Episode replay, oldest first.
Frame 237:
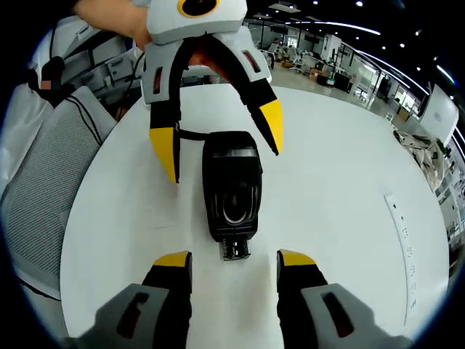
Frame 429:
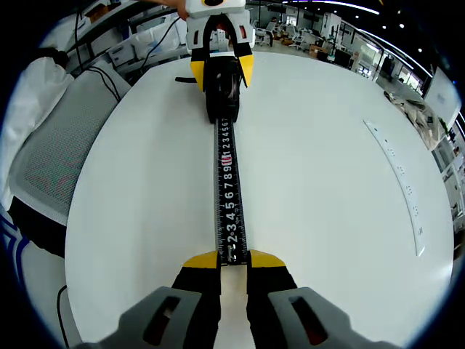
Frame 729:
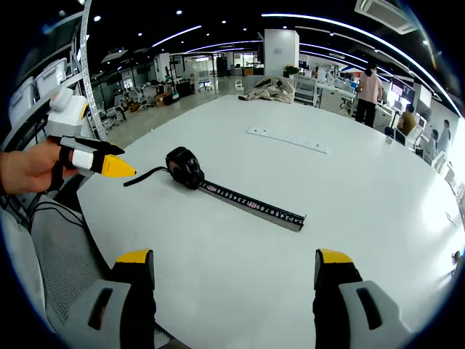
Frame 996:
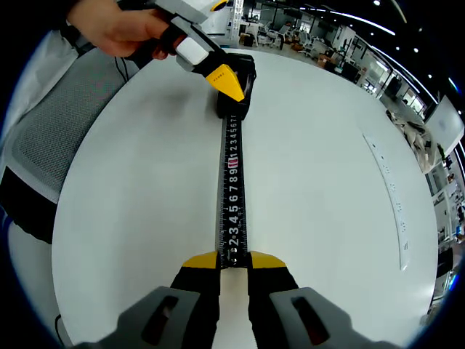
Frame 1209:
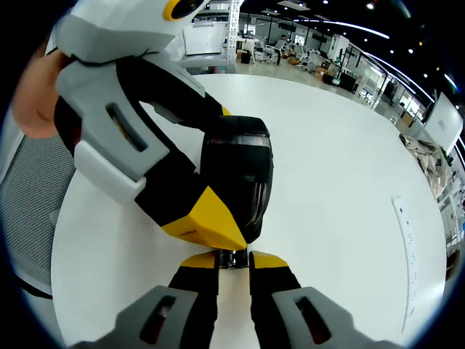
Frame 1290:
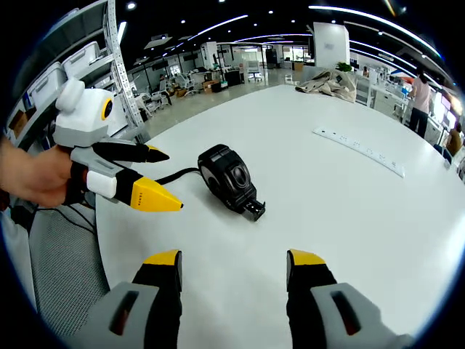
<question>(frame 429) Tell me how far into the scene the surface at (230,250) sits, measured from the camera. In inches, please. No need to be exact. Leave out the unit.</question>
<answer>4</answer>
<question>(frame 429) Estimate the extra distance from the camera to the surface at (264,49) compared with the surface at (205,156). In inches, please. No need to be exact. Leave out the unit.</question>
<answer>94</answer>
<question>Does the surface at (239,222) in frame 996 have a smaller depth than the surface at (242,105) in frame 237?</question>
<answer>yes</answer>
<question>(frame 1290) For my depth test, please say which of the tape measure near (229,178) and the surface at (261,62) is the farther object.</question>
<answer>surface at (261,62)</answer>
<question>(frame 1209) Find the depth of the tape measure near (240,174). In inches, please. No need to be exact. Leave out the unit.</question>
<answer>3</answer>
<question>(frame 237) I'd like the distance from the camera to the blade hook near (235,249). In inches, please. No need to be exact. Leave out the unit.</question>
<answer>5</answer>
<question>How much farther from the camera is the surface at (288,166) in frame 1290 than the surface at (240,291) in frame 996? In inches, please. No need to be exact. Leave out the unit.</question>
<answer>7</answer>
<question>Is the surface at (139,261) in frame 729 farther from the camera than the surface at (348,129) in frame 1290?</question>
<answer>no</answer>
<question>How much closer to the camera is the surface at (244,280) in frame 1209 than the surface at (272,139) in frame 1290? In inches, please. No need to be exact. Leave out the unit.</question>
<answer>10</answer>
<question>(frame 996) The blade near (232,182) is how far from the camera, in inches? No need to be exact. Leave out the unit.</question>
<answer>6</answer>
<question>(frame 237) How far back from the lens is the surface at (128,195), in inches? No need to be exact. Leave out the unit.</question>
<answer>7</answer>
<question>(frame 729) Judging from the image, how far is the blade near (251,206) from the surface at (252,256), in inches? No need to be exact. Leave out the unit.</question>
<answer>4</answer>
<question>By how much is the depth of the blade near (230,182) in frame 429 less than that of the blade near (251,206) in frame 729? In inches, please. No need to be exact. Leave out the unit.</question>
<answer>6</answer>
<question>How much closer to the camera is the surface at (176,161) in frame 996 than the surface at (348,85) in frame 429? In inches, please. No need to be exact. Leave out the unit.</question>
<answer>6</answer>
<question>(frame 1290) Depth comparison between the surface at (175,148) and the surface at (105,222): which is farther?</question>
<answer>surface at (175,148)</answer>
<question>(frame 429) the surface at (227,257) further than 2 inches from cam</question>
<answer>yes</answer>
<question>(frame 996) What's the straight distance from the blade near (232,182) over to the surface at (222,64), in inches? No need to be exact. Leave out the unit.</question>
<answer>5</answer>
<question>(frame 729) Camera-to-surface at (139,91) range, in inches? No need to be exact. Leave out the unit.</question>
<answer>144</answer>
